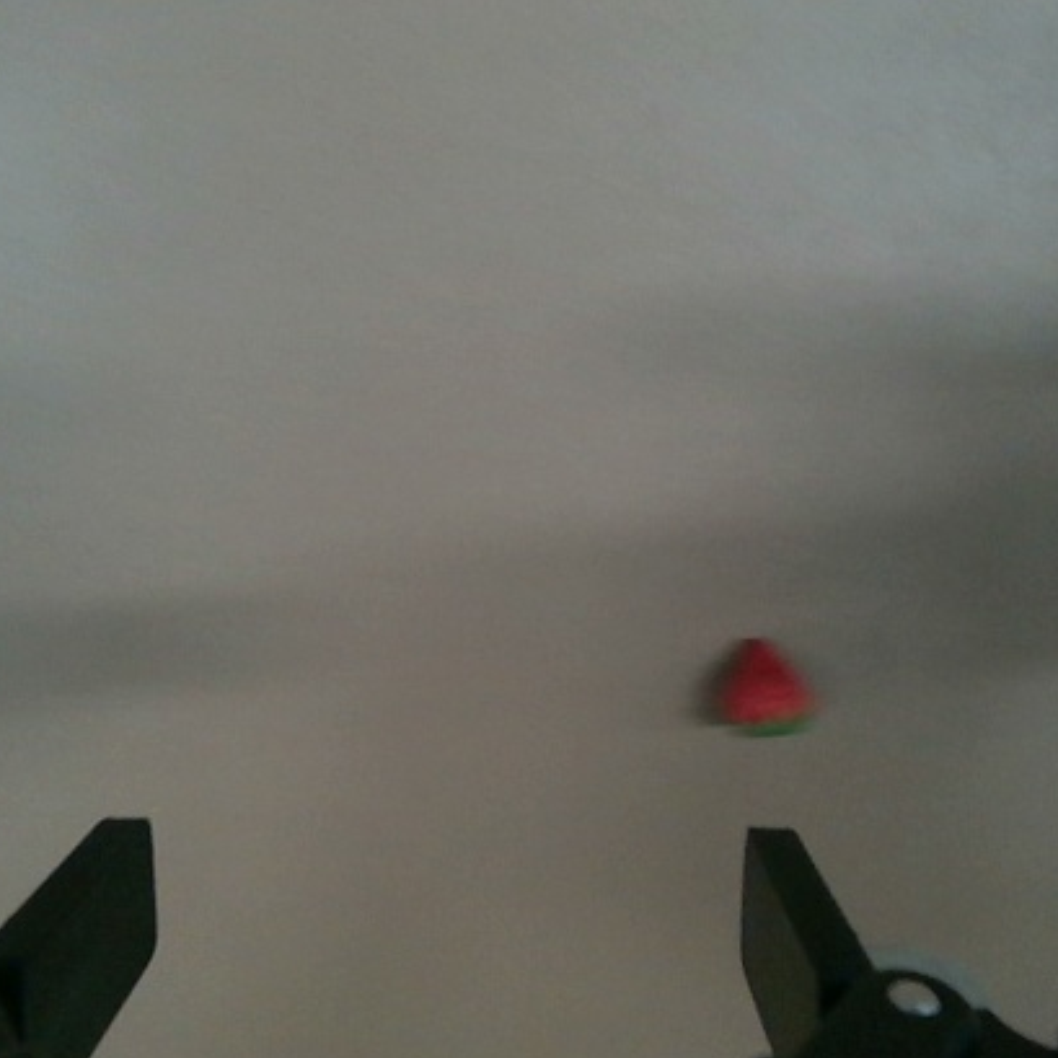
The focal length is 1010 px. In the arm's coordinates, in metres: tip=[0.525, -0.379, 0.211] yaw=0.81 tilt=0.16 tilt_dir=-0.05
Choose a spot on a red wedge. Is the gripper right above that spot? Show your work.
Red wedge: pixel (766, 686)
Spot straight below the gripper: (425, 558)
Offset right in the picture: about 0.129 m
Offset up in the picture: about -0.054 m
Picture right, in the arm's axes = (cos(yaw), sin(yaw)) = (cos(0.81), sin(0.81)) = (0.689, 0.724)
Picture up, in the arm's axes = (-sin(yaw), cos(yaw)) = (-0.724, 0.689)
Move = offset right * picture right + offset up * picture up = 0.129 * (0.689, 0.724) + (-0.054) * (-0.724, 0.689) = (0.128, 0.056) m
New position = tip + move = (0.525, -0.379) + (0.128, 0.056) = (0.653, -0.323) m
Distance to move = sqrt(0.128^2 + 0.056^2) = 0.140 m
Lined up (within 0.02 m)? 0.140 >= 0.02, so no
